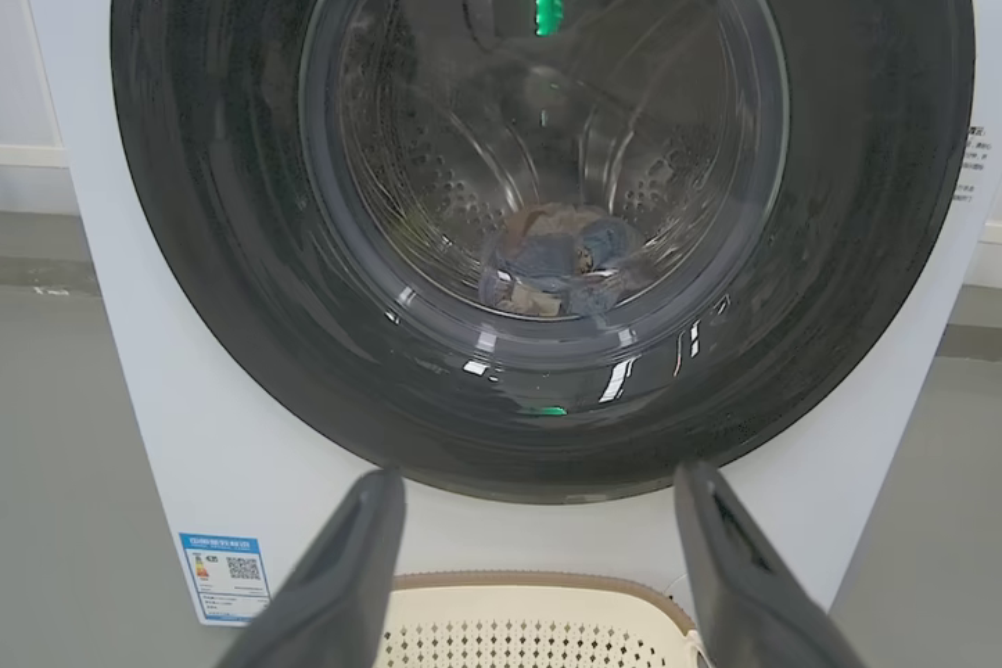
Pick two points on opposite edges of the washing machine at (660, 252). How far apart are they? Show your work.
True span ≈ 55.0 cm
Endpoints: (92, 252), (970, 252)
Span in the image = 970 − 92 = 878 px
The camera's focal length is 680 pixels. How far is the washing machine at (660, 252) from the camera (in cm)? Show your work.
Distance = focal length × true span / span in the image = 680 × 55.0 / 878 = 42.6 cm
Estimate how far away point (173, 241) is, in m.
0.380
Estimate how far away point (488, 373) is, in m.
0.462
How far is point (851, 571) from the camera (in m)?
0.727
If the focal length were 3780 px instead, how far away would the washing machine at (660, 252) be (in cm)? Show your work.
Distance = focal length × true span / span in the image = 3780 × 55.0 / 878 = 236.8 cm
